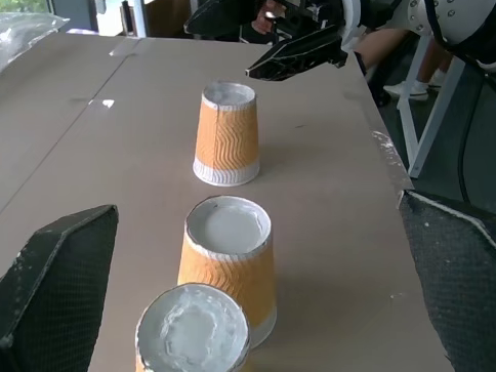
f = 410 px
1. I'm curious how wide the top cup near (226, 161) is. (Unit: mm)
Just about 58 mm.
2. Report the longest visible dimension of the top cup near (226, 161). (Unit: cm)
That's around 10.1 cm.
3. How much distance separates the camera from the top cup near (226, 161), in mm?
Its depth is about 390 mm.
